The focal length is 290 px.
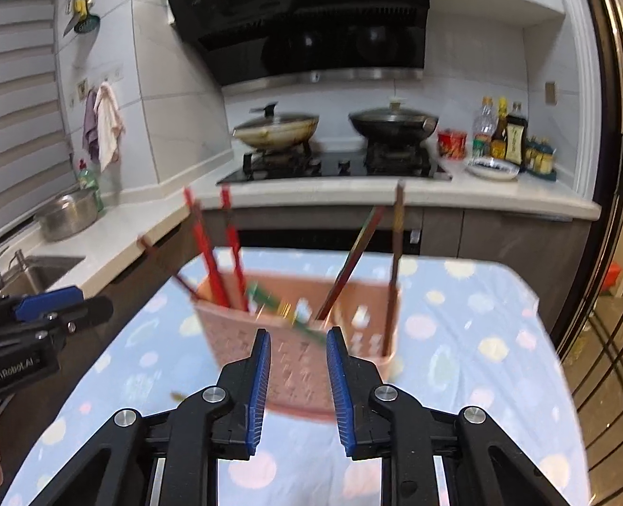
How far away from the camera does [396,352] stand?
357 mm

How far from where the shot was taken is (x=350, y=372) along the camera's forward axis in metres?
0.09

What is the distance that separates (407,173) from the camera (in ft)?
2.77

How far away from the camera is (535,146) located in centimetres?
83.3

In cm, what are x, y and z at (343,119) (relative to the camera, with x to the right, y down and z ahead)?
(14.5, -59.0, 121.1)

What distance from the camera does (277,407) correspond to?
0.29 metres

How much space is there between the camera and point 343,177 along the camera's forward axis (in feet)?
2.84

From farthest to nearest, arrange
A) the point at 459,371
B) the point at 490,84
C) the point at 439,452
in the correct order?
the point at 490,84 → the point at 459,371 → the point at 439,452

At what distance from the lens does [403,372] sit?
1.071 ft

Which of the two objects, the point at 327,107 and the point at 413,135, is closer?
the point at 413,135

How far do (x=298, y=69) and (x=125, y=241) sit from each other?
955 millimetres

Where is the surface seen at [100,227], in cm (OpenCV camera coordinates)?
(-66.0, -8.9, 75.2)

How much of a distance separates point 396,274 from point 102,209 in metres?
1.14

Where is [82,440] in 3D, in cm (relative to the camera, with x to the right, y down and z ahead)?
(-28.9, 23.5, 22.9)

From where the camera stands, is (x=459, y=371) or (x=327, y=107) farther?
(x=327, y=107)

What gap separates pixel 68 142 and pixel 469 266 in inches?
56.07

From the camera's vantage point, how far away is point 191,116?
1015 millimetres

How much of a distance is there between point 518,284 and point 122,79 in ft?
3.97

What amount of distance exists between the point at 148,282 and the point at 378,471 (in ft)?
2.23

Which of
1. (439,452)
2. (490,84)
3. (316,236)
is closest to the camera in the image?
(439,452)

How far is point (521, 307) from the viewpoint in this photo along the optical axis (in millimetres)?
394

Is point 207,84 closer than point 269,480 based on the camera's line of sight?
No

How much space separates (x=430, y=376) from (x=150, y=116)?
3.338 feet
